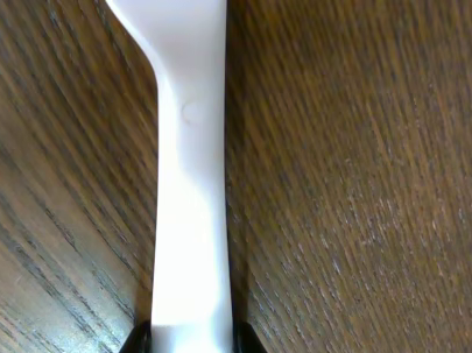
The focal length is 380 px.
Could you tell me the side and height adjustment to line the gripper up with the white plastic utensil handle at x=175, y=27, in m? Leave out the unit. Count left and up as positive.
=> [0.003, 0.072]
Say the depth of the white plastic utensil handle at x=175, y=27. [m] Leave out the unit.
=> 0.068
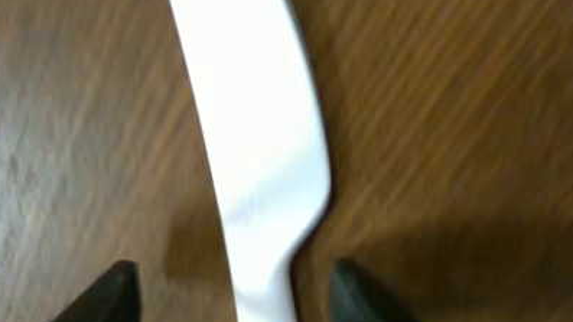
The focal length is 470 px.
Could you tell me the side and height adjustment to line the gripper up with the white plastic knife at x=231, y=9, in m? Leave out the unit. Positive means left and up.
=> [0.000, 0.053]
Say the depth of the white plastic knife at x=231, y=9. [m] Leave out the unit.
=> 0.083
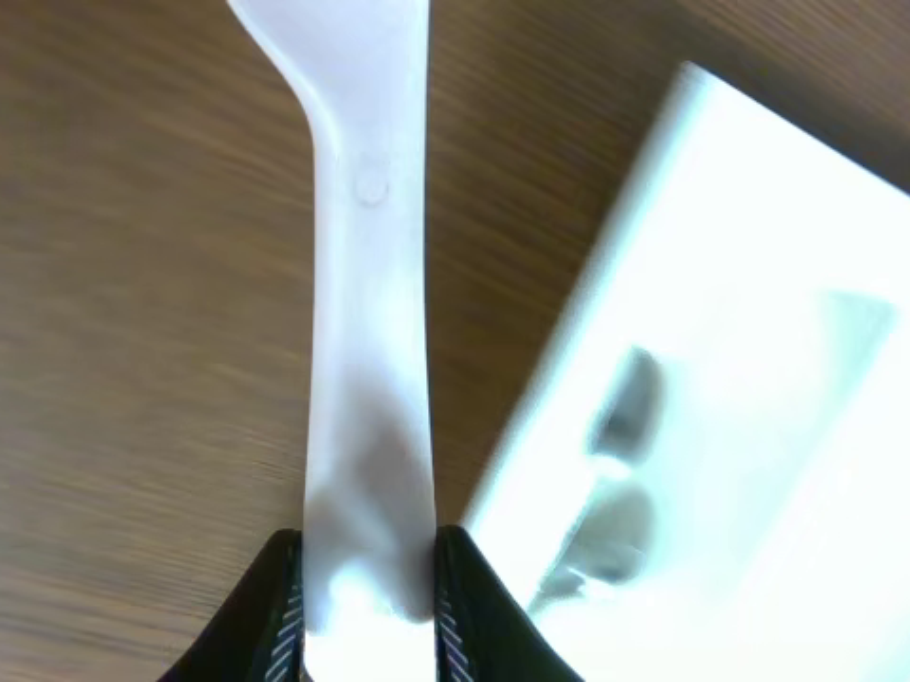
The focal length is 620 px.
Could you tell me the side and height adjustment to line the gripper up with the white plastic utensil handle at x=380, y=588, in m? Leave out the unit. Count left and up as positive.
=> [-0.002, -0.002]
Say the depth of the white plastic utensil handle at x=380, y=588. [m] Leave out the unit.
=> 0.093
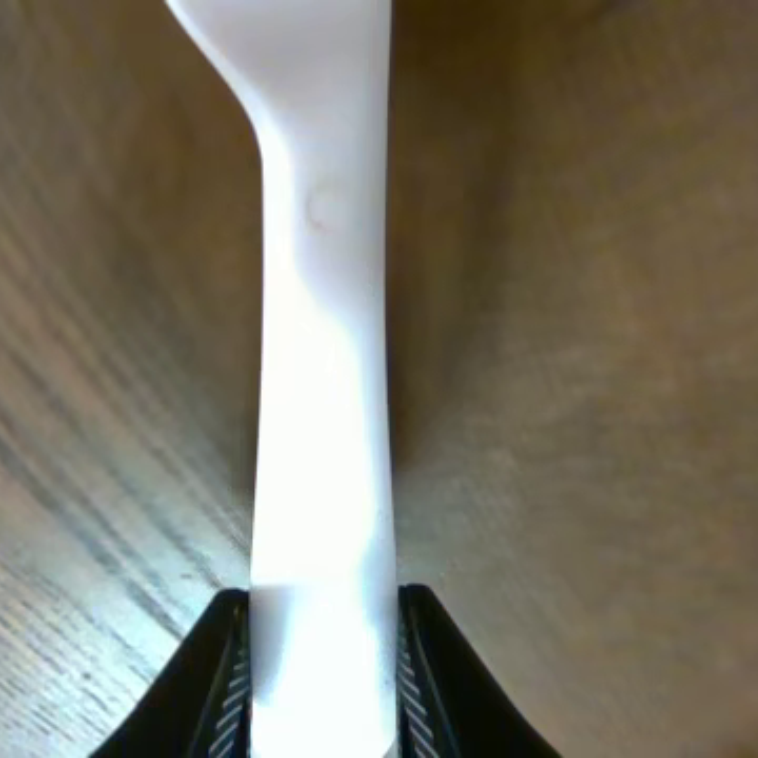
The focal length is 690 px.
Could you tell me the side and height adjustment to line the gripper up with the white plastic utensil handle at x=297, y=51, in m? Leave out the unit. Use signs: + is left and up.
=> [0.003, 0.072]
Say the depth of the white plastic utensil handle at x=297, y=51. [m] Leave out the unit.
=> 0.077
